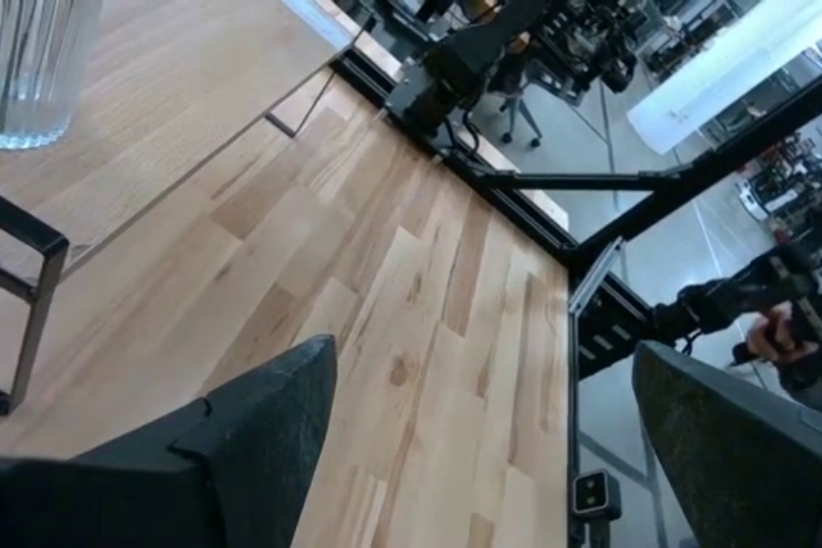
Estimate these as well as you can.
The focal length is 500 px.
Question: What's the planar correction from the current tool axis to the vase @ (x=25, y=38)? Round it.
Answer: Left by 0.18 metres, up by 0.08 metres.

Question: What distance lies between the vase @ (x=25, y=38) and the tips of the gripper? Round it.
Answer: 0.23 metres.

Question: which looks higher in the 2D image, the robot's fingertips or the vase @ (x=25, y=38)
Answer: The vase @ (x=25, y=38).

